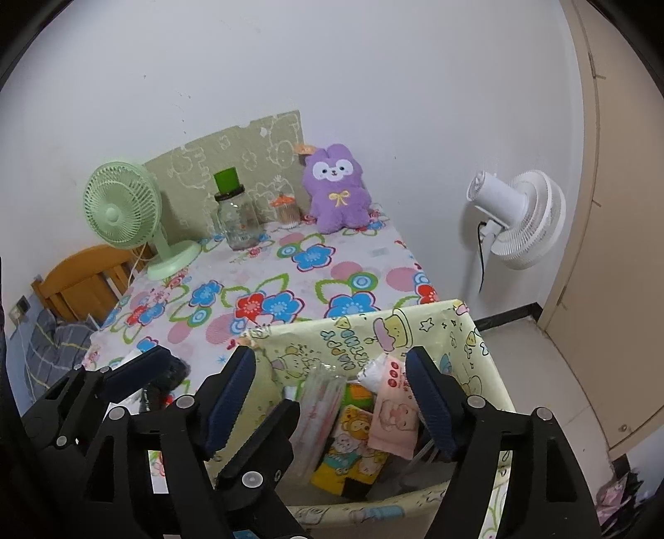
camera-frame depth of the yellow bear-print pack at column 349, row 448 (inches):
6.5
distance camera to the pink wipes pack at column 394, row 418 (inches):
6.8
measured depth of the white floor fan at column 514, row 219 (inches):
20.4
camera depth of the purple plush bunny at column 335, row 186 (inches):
20.8
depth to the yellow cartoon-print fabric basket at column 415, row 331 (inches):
8.4
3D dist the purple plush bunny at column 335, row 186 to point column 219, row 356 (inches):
16.1
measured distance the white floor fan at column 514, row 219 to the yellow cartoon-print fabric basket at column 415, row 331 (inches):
21.4
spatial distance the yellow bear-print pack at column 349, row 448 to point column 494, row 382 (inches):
4.6
